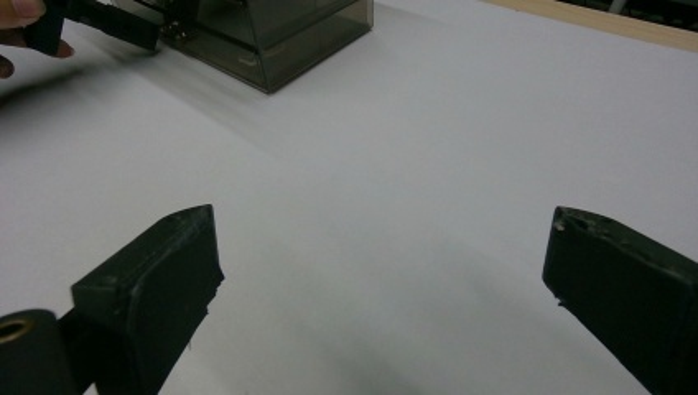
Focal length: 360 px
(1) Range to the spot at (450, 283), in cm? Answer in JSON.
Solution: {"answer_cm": 16.9}
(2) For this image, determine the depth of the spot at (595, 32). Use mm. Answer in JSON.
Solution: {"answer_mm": 308}
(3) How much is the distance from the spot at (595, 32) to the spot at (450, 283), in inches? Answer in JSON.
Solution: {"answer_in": 11.2}
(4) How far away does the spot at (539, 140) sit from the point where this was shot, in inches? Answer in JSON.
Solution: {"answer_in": 8.9}
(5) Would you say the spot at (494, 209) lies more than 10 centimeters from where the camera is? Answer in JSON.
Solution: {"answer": true}
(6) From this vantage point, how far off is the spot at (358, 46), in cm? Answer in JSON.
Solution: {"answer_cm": 31.2}
